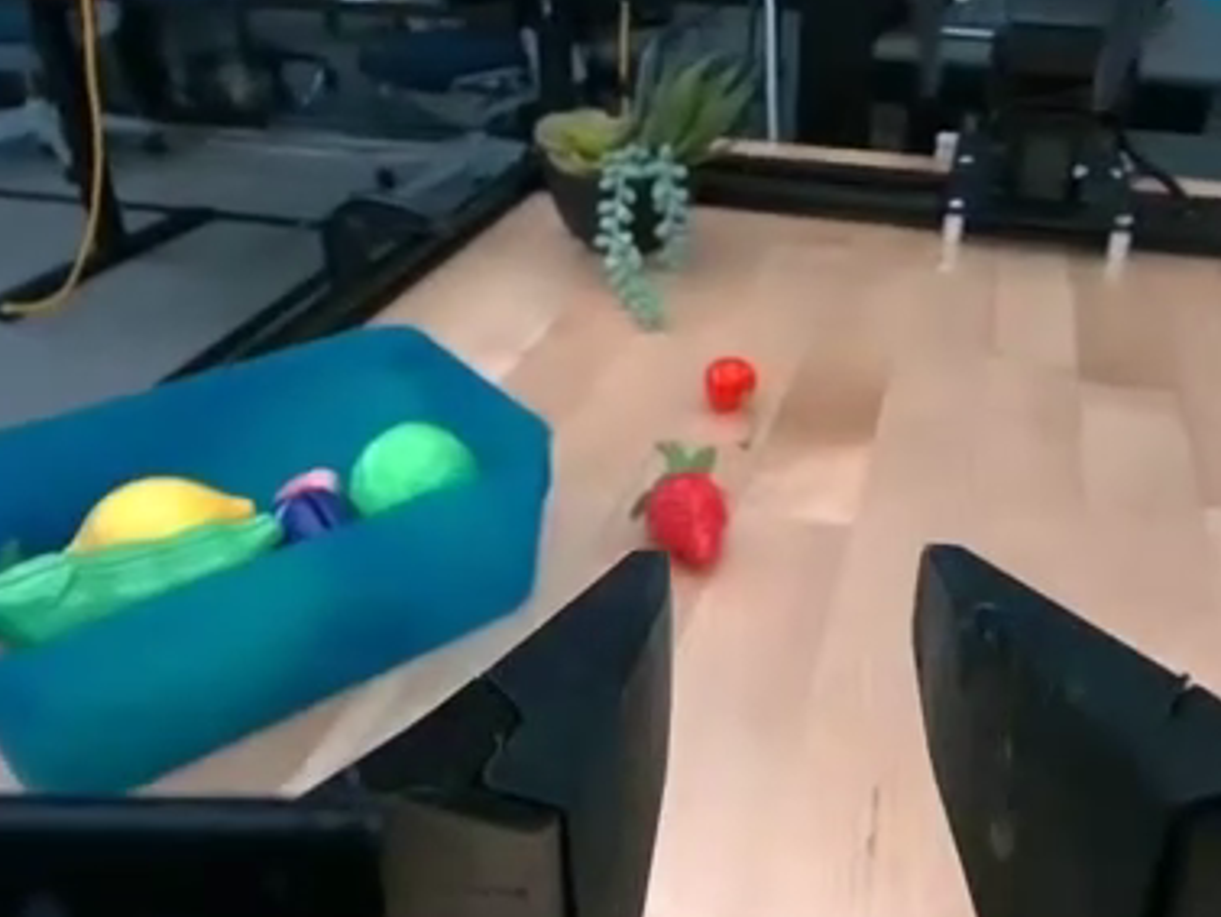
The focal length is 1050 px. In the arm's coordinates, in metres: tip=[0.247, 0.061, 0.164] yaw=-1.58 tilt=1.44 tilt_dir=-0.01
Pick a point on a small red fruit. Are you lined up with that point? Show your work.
Small red fruit: pixel (730, 383)
Going straight down, the gripper lands: below the image
Error right in the image ~ 0.016 m
Error up in the image ~ 0.355 m
Image right, in the arm's axes = (cos(yaw), sin(yaw)) = (cos(-1.58), sin(-1.58)) = (-0.009, -1.000)
Image up, in the arm's axes = (-sin(yaw), cos(yaw)) = (1.000, -0.009)
Move = error right * image right + error up * image up = 0.016 * (-0.009, -1.000) + 0.355 * (1.000, -0.009) = (0.355, -0.019) m
Target = tip + move = (0.247, 0.061) + (0.355, -0.019) = (0.602, 0.042) m
Distance to move = sqrt(0.355**2 + (-0.019)**2) = 0.356 m
Lined up (within 0.02 m)? 0.356 >= 0.02, so no
